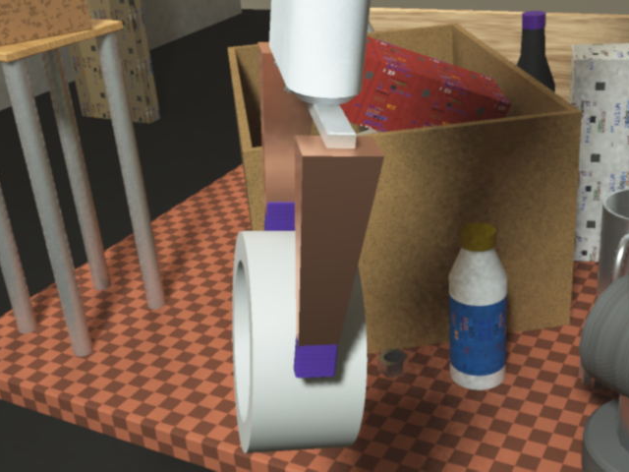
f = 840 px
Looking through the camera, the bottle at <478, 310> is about 71.4 centimetres away.
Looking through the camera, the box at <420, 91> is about 83.6 centimetres away.
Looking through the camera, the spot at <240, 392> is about 42.1 centimetres away.
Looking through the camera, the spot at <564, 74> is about 145.1 centimetres away.
